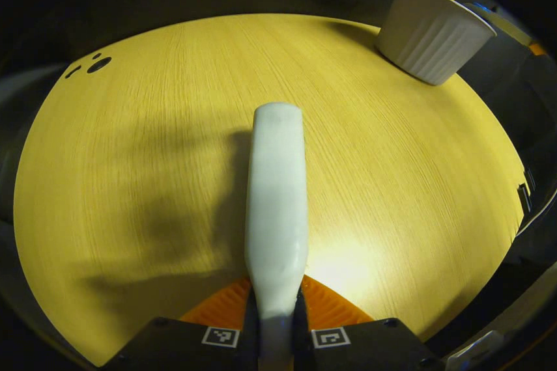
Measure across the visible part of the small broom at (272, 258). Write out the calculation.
Real size ≈ 3.3 cm
Edge pixels: (245, 258), (307, 258)
Apparent size = 307 − 245 = 62 px
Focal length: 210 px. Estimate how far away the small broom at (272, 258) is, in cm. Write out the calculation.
Depth = focal length × real size ÷ apparent size = 210 × 3.3 ÷ 62 = 11.2 cm
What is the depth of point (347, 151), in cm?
19.5
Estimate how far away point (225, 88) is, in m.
0.21
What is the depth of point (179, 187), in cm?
16.6
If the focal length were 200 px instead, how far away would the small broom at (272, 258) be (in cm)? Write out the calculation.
Depth = focal length × real size ÷ apparent size = 200 × 3.3 ÷ 62 = 10.6 cm
